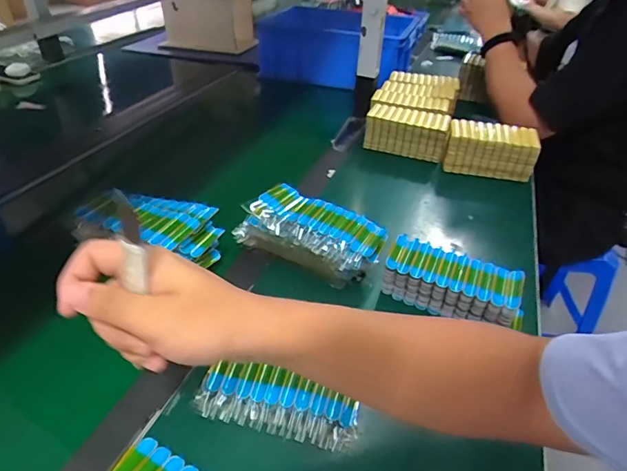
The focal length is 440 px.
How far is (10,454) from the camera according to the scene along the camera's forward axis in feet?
1.233

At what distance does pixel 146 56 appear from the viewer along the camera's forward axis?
145.7 cm

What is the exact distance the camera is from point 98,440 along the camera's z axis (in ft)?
1.299

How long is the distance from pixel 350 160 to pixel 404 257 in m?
0.343

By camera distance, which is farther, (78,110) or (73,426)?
(78,110)

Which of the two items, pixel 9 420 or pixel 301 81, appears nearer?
pixel 9 420

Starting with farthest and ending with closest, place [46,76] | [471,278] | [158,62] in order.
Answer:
[158,62], [46,76], [471,278]

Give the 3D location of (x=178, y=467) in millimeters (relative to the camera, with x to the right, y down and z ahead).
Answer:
(-116, 200, 378)

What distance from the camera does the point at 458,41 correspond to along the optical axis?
1.953 metres

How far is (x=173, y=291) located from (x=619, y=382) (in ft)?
0.906

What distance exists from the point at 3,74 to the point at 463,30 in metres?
1.692

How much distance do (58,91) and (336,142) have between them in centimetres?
99.0

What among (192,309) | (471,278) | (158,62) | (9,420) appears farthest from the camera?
(158,62)

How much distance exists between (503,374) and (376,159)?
615 millimetres

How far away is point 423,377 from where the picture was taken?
1.028 feet

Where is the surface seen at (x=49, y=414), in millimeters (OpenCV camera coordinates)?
(-243, 165, 402)

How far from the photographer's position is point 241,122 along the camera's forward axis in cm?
164.9

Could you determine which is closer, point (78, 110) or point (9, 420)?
point (9, 420)

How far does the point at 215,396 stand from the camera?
42.6 centimetres

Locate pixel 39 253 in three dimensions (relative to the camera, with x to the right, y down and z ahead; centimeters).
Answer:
(-48.5, 3.2, 77.5)

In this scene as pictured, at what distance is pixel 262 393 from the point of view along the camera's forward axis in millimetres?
422

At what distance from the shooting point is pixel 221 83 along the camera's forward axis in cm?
149.3

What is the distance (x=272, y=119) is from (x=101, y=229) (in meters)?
1.044
